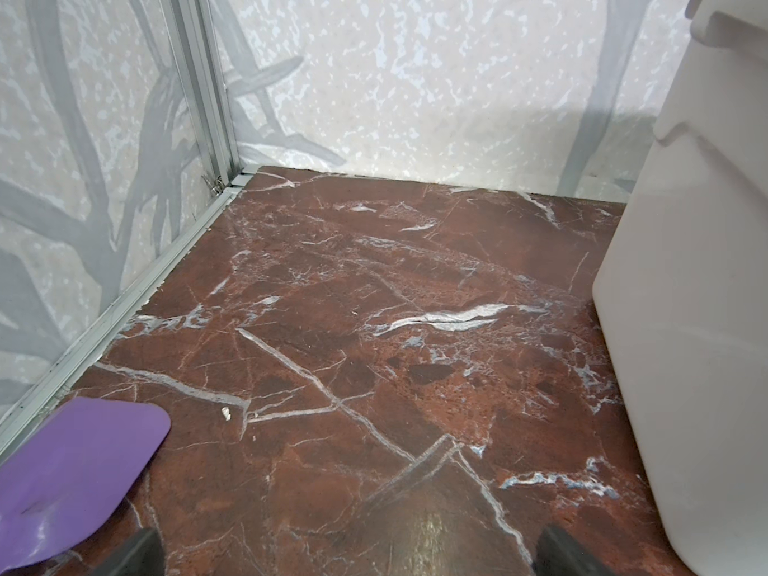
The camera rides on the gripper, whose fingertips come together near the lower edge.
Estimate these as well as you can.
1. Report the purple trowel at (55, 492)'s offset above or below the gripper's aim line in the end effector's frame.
Move 0.044 meters down.
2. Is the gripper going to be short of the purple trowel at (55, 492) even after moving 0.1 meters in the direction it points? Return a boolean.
False
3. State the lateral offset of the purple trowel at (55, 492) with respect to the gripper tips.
Maybe 0.127 meters left.
